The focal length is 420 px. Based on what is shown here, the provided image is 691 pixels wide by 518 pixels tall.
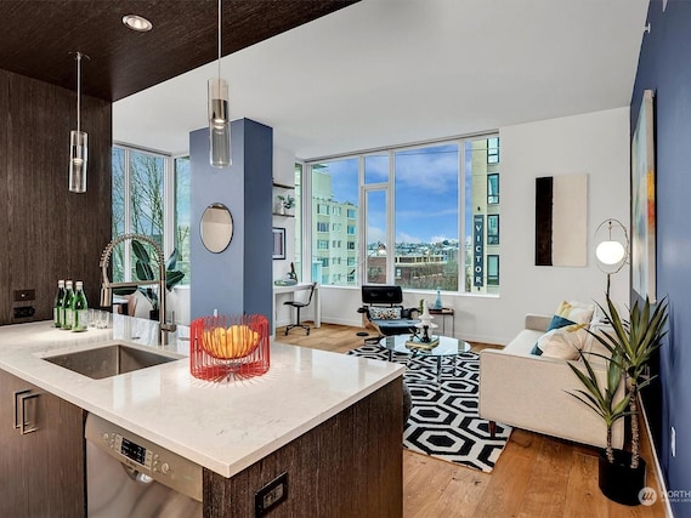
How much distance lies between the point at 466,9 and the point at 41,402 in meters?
3.06

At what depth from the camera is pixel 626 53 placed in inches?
131

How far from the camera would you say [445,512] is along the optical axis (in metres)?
2.02

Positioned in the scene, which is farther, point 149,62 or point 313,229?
point 313,229

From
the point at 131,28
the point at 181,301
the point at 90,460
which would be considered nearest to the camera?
the point at 90,460

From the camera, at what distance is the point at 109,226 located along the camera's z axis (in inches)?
108

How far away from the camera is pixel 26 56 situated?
2161 mm

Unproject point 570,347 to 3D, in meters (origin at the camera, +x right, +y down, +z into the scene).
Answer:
(1.34, 0.53, 2.51)

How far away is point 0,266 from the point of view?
2262 millimetres

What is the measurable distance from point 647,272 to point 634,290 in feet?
4.60

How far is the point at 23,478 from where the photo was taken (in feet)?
4.98

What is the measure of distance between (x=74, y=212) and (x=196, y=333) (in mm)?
1771

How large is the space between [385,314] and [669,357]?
11.2 ft

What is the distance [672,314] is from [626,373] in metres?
0.36

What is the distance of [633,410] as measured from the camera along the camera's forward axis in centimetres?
214

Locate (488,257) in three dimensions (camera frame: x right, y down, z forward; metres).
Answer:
(1.91, -0.02, 5.61)

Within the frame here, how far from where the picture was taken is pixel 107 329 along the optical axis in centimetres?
215

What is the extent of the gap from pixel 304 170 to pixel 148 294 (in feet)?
10.6

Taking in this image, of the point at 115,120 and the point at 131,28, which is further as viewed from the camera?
the point at 115,120

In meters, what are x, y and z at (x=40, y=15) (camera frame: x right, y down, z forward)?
(-1.34, -1.07, 1.82)

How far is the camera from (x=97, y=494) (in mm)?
1214

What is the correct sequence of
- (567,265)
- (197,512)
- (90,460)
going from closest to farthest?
(197,512) < (90,460) < (567,265)

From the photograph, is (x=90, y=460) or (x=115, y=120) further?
(x=115, y=120)
